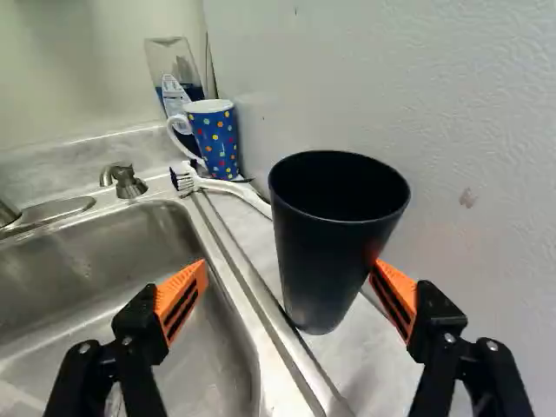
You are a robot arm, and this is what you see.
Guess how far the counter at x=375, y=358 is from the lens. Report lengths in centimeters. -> 20.2 cm
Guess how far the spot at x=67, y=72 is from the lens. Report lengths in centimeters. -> 34.5 cm
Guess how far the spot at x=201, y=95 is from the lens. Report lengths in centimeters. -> 41.1 cm
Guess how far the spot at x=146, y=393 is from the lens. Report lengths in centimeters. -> 8.0 cm
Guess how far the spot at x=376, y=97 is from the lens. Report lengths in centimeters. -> 16.0 cm
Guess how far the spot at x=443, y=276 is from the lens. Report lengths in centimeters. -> 16.4 cm
